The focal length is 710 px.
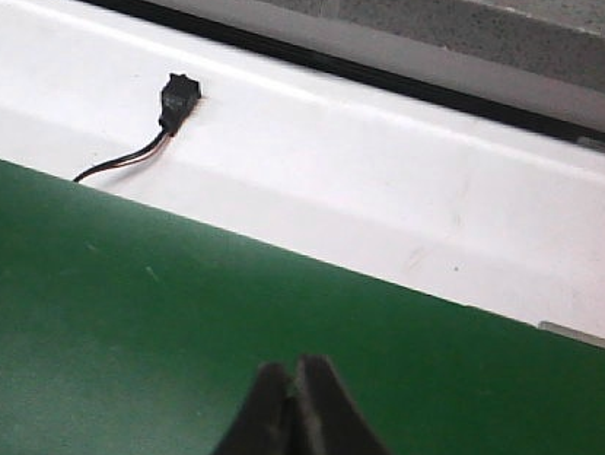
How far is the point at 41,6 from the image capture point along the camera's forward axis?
1.650 feet

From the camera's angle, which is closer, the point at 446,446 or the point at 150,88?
the point at 446,446

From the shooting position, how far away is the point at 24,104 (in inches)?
18.00

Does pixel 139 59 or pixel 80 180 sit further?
pixel 139 59

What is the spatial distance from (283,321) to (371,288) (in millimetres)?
43

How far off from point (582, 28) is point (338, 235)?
0.565 feet

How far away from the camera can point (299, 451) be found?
0.293ft

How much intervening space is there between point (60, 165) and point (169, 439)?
212mm

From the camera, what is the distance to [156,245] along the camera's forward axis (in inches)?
13.08

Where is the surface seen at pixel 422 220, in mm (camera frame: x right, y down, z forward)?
(71, -4, 425)

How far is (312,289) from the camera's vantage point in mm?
324

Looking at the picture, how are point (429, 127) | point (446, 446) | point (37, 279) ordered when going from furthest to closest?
point (429, 127)
point (37, 279)
point (446, 446)

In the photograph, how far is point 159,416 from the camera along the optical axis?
29.4 cm

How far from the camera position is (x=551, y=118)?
1.524ft

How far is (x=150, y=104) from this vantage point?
18.16 inches

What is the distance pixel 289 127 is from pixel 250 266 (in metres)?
0.152

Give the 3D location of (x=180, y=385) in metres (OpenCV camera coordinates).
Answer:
(-0.051, 0.066, 0.300)

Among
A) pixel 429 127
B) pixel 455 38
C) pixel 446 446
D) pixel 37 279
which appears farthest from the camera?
pixel 429 127

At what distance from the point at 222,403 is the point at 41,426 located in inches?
2.86

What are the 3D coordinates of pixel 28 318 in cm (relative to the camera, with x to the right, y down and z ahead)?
(-11.9, 4.0, 31.2)

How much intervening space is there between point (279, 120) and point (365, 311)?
0.592ft

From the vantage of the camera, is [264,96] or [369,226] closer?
[369,226]

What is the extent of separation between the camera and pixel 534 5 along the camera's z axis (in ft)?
1.277
